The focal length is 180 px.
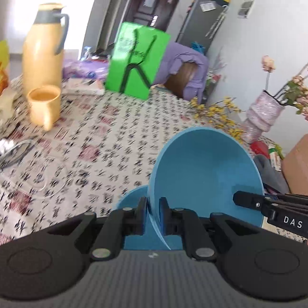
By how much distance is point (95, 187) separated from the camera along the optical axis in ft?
1.093

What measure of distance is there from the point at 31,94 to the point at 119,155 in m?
0.290

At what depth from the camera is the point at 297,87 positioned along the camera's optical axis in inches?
16.66

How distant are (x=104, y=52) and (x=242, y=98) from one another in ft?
10.479

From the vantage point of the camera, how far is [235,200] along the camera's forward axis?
0.201m

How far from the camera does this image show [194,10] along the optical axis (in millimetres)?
2130

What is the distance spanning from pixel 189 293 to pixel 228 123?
696 millimetres

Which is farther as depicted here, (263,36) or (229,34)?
(229,34)

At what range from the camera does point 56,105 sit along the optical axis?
38.7 centimetres

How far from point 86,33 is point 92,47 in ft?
2.087

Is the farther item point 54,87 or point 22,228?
point 54,87

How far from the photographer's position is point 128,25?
46.6cm

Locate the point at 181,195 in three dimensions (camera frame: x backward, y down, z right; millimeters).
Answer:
(-200, 48, 31)

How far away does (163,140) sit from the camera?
1.690 feet

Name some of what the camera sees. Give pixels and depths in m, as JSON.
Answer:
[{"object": "patterned tabletop", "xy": [89, 147], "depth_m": 0.402}]

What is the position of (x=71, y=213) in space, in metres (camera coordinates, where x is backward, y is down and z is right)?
(-0.279, 0.106, -0.148)

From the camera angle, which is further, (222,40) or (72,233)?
(222,40)

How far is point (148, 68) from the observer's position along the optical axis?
569 mm
